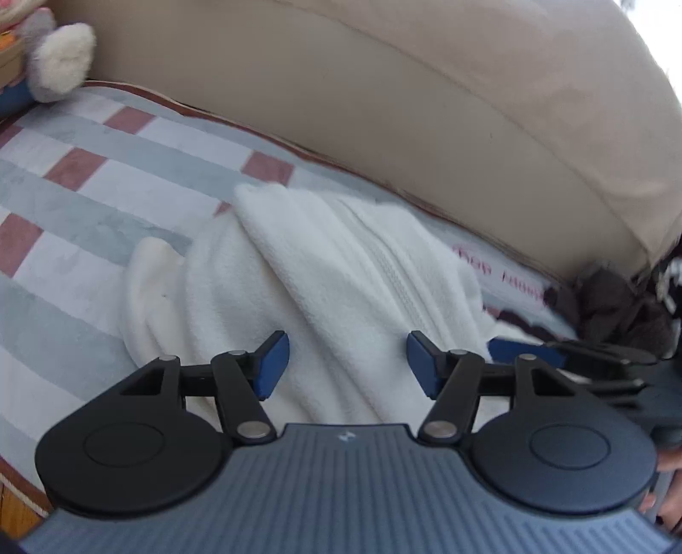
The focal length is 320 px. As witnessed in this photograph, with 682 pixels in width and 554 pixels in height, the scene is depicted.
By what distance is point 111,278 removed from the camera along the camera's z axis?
0.228m

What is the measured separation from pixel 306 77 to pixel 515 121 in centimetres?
35.0

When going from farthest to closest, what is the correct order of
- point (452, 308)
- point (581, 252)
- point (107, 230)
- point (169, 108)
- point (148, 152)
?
1. point (581, 252)
2. point (169, 108)
3. point (148, 152)
4. point (107, 230)
5. point (452, 308)

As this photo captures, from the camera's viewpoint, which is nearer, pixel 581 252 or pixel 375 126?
pixel 375 126

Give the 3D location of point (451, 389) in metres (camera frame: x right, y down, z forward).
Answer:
(0.028, 0.029, 0.079)

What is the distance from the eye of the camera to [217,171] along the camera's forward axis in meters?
0.365

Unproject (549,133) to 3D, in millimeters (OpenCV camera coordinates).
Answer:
(365, -269, 443)

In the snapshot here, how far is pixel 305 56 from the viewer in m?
0.378

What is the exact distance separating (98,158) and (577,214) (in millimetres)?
883

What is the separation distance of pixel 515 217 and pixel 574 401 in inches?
24.76

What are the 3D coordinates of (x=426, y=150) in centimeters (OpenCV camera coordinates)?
(13.5, -22.4, 49.7)

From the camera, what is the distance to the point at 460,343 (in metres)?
0.160

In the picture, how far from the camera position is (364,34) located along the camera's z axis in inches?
13.77

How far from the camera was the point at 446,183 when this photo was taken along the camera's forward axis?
1.781 ft

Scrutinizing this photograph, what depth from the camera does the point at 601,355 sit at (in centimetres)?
15.2

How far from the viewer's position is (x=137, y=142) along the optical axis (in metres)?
0.328

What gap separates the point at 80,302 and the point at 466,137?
570 mm

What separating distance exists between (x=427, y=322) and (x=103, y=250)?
28.9 cm

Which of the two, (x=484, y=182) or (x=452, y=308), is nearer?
(x=452, y=308)

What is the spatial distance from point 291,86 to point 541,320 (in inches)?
23.47

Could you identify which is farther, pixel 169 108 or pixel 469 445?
pixel 169 108

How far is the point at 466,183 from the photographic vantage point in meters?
0.541

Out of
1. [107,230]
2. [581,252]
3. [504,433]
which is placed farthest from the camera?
[581,252]
